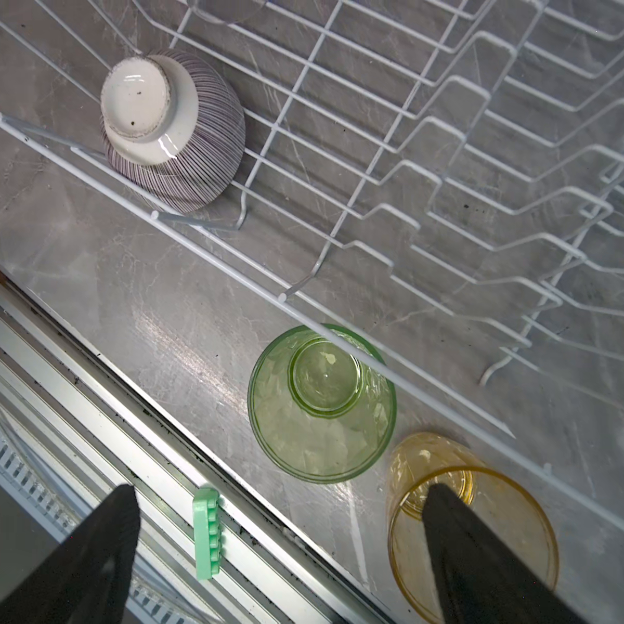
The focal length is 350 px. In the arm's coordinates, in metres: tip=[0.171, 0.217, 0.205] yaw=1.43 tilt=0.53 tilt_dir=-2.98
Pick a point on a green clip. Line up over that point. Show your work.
Green clip: pixel (206, 499)
Spot straight below the gripper: (324, 377)
Offset right in the image ≈ -0.094 m
Offset up in the image ≈ -0.092 m
Image right, in the arm's axes = (cos(yaw), sin(yaw)) = (cos(1.43), sin(1.43)) = (0.140, 0.990)
Image up, in the arm's axes = (-sin(yaw), cos(yaw)) = (-0.990, 0.140)
Move = offset right * image right + offset up * image up = -0.094 * (0.140, 0.990) + (-0.092) * (-0.990, 0.140) = (0.078, -0.106) m
Goal = tip + move = (0.171, 0.217) + (0.078, -0.106) = (0.249, 0.111) m
Length of the move = sqrt(0.078^2 + (-0.106)^2) = 0.132 m
Lined up to begin with (within 0.02 m)? 0.132 >= 0.02, so no
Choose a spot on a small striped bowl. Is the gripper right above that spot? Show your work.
Small striped bowl: pixel (192, 178)
Spot straight below the gripper: (324, 377)
Offset right in the image ≈ -0.089 m
Offset up in the image ≈ 0.138 m
Image right, in the arm's axes = (cos(yaw), sin(yaw)) = (cos(1.43), sin(1.43)) = (0.140, 0.990)
Image up, in the arm's axes = (-sin(yaw), cos(yaw)) = (-0.990, 0.140)
Move = offset right * image right + offset up * image up = -0.089 * (0.140, 0.990) + 0.138 * (-0.990, 0.140) = (-0.149, -0.069) m
Goal = tip + move = (0.171, 0.217) + (-0.149, -0.069) = (0.022, 0.148) m
Length of the move = sqrt((-0.149)^2 + (-0.069)^2) = 0.164 m
Lined up (within 0.02 m)? 0.164 >= 0.02, so no
